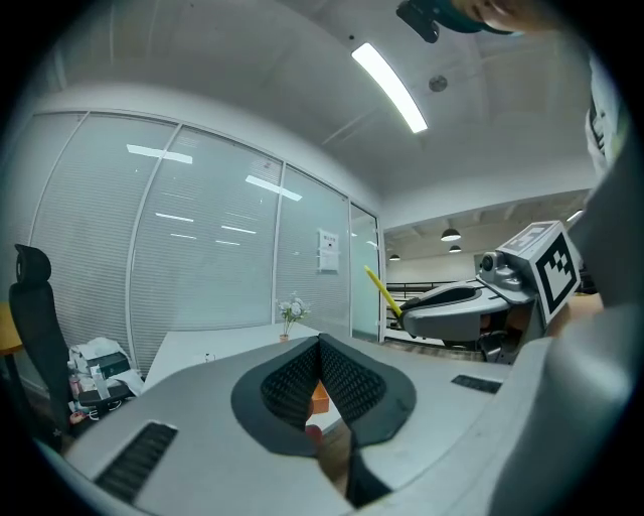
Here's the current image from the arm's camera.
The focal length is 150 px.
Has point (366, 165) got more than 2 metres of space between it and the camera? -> Yes
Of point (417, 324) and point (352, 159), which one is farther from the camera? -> point (352, 159)
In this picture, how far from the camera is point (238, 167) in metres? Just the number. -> 1.16
